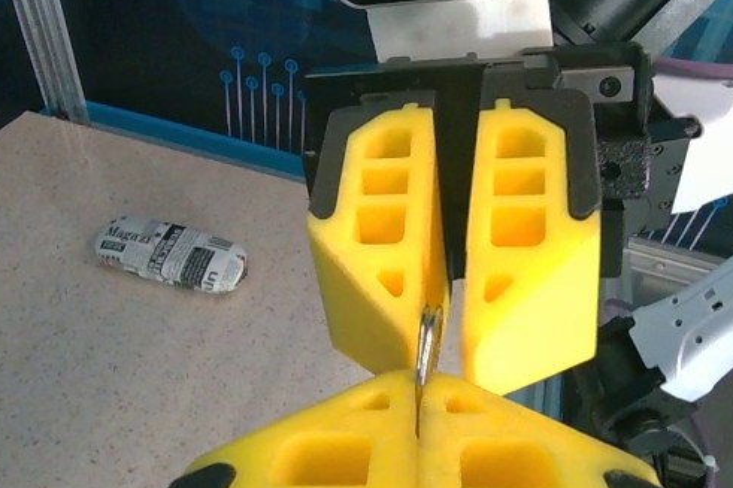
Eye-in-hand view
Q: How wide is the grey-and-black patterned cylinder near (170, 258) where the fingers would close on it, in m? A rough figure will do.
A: Around 0.06m across.
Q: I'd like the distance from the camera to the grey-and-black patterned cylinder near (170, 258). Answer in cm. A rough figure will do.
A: Looks like 59cm.
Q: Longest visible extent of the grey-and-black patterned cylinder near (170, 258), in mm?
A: Somewhere around 161mm.
